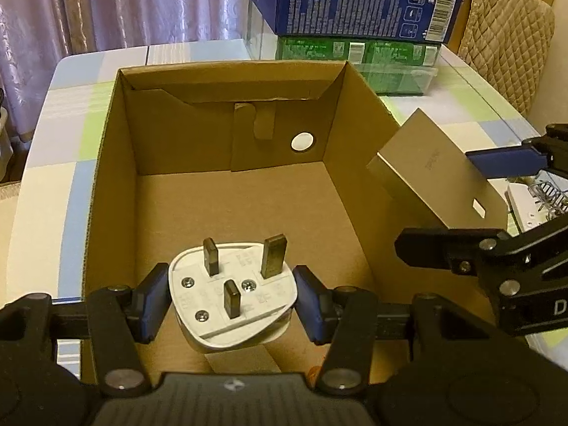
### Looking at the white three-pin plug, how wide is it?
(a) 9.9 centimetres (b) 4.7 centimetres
b

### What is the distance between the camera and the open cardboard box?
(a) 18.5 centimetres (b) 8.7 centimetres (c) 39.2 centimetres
c

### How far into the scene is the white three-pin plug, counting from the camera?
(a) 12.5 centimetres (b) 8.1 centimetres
a

